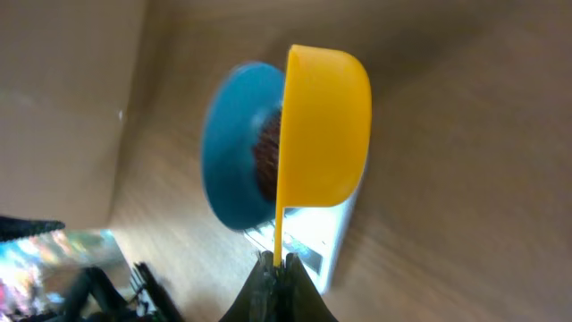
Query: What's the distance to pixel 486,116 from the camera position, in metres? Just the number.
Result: 0.231
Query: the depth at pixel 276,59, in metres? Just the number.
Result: 0.425
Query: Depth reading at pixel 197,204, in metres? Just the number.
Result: 0.556
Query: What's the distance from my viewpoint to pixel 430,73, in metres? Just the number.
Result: 0.265
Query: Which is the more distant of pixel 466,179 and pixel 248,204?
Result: pixel 248,204
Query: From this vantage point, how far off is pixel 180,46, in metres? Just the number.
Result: 0.684
